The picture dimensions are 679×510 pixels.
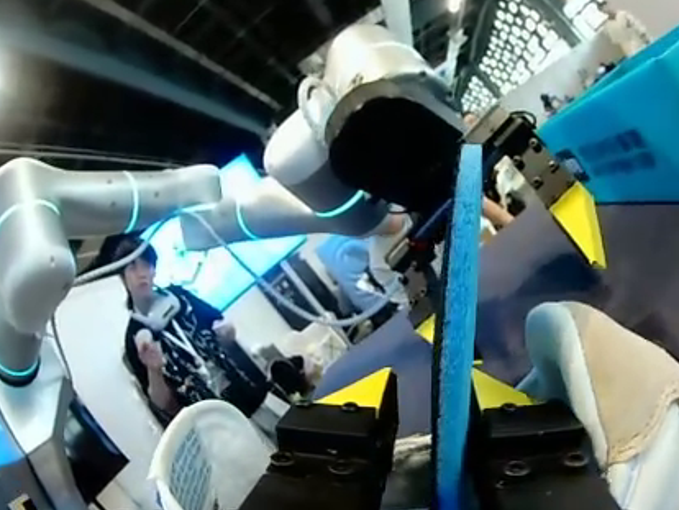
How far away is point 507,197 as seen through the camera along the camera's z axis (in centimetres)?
215.9

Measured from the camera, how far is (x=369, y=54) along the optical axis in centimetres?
28.3

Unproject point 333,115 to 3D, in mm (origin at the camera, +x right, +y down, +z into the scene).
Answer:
(-7, -84, 199)

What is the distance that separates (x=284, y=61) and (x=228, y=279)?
522.8 centimetres

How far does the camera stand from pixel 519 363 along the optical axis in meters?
0.265

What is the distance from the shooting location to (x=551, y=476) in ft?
0.169

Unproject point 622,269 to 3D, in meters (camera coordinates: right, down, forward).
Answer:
(0.250, 0.016, 0.234)

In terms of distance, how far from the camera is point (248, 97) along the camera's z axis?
5.940m

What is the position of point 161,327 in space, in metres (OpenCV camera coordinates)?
(-0.924, 0.356, 1.567)

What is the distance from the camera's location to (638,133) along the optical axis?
0.722 feet

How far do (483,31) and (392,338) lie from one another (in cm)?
815.7

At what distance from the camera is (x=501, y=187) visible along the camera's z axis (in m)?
2.173

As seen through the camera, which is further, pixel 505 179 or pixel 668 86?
pixel 505 179

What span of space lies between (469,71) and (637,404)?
8.530m

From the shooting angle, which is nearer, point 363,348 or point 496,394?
point 496,394

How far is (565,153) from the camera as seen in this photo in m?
0.391

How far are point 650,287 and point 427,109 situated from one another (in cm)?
21.7

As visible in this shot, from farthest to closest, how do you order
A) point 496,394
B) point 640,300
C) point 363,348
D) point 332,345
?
1. point 332,345
2. point 363,348
3. point 640,300
4. point 496,394

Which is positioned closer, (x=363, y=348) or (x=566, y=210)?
(x=566, y=210)

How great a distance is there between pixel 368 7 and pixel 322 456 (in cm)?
668.9

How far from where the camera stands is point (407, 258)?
229 millimetres

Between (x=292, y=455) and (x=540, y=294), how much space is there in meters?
0.352

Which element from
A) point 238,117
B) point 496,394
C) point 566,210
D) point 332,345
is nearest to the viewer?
point 496,394
